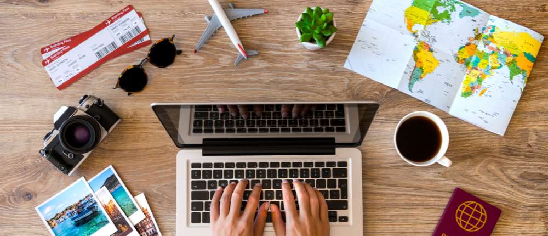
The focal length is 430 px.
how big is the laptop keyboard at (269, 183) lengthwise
26.5 cm
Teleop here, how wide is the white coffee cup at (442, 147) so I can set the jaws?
8.8 cm
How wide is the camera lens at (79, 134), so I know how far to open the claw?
6.3 cm
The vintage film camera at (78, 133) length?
13.4 cm
